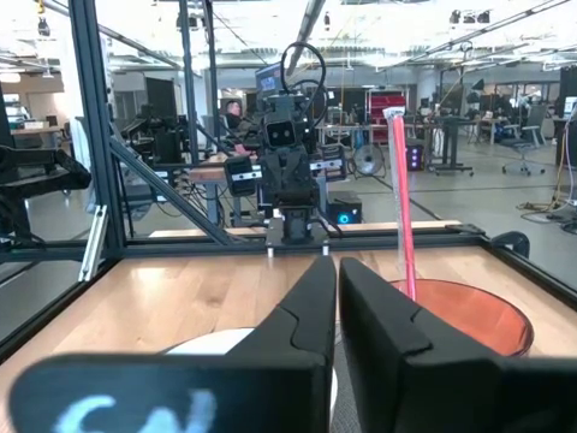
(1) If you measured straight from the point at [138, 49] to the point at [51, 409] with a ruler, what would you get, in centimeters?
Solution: Somewhere around 443.3 centimeters.
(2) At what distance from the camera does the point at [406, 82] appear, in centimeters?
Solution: It's 449.3 centimeters away.
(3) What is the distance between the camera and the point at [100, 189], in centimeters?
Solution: Close to 74.3 centimeters.
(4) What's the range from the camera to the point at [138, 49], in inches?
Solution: The depth is 152.5 inches.
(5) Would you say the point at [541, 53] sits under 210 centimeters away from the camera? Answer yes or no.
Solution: No
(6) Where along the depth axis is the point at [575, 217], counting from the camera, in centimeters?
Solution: Roughly 317.6 centimeters from the viewpoint.
